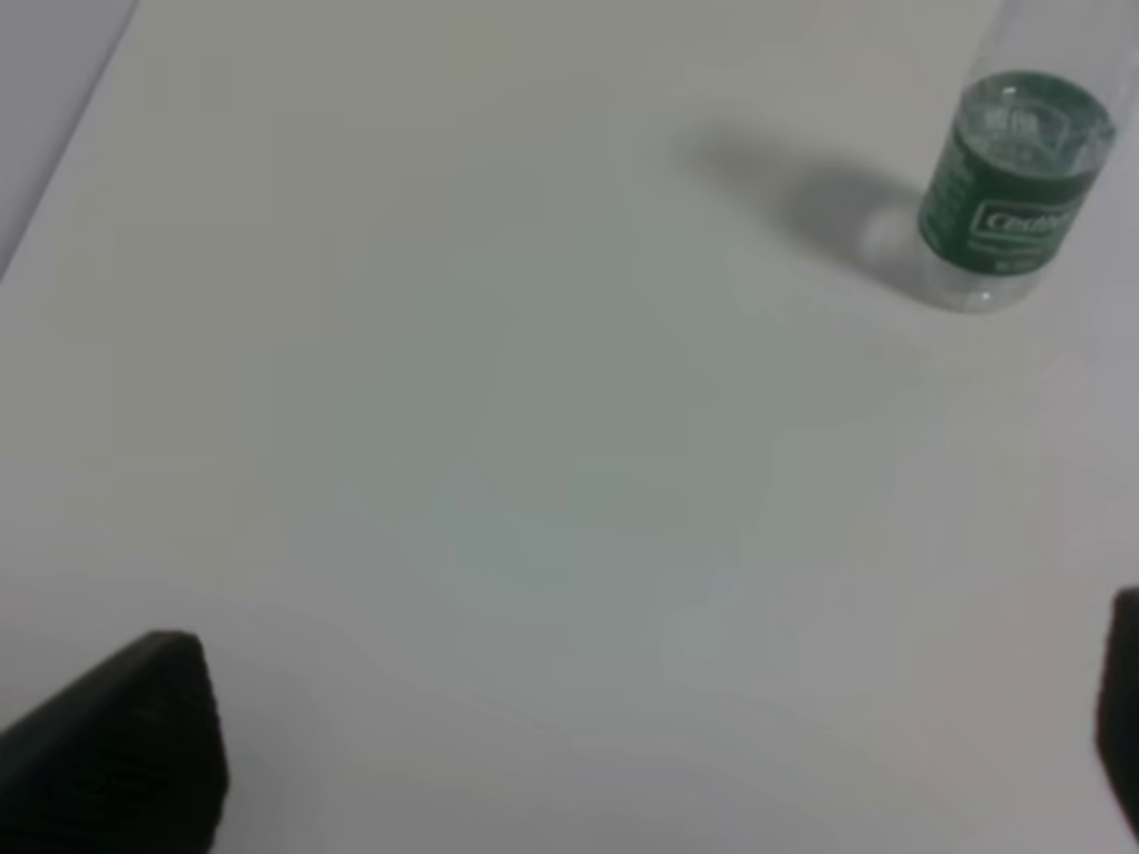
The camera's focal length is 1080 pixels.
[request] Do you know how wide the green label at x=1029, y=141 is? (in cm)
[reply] 4.9
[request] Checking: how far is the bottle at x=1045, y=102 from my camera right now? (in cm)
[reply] 35.1
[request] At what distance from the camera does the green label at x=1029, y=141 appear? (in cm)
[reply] 35.8
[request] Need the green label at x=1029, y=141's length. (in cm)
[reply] 7.6
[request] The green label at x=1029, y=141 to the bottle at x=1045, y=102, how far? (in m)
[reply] 0.013
